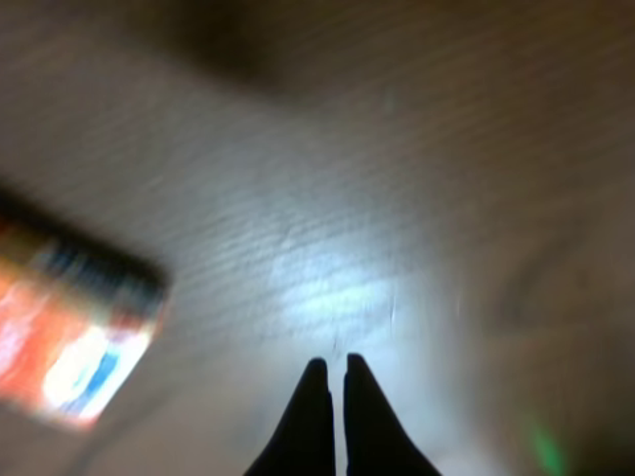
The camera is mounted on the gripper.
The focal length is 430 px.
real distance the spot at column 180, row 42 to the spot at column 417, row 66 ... 8.0 cm
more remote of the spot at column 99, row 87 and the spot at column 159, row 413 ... The spot at column 159, row 413
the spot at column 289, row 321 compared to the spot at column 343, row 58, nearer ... The spot at column 343, row 58
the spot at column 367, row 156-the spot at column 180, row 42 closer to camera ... The spot at column 180, row 42
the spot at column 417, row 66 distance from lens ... 14.9 cm
